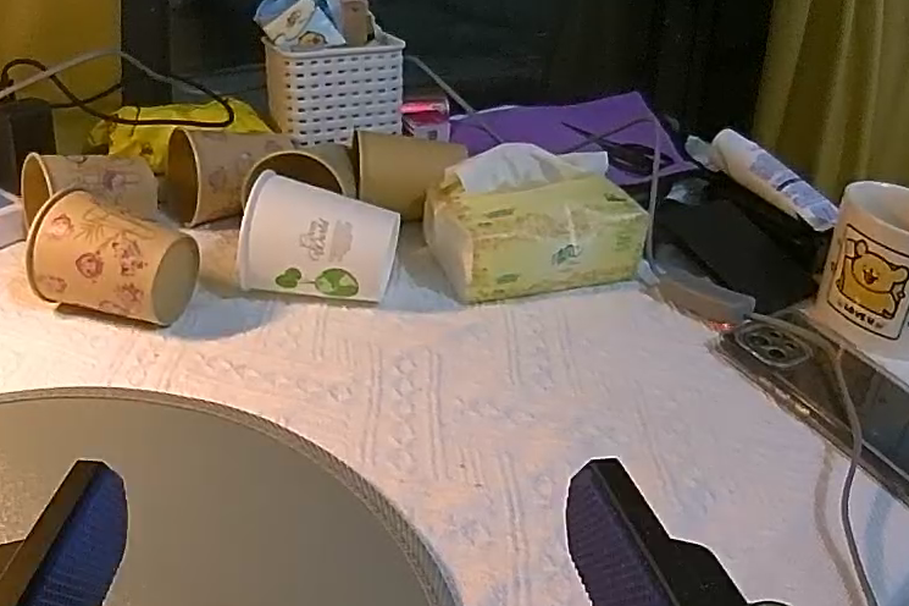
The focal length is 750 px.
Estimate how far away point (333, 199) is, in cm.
42.9
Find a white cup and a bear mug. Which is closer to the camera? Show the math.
White cup: pixel (317, 240), depth ~ 41.6 cm
Bear mug: pixel (907, 270), depth ~ 34.8 cm
Comparison: 34.8 < 41.6
Closer: bear mug
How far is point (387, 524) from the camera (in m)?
0.284
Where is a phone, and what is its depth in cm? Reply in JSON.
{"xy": [864, 405], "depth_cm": 32.1}
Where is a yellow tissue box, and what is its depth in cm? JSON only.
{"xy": [535, 230], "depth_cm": 43.0}
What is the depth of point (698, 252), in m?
0.455
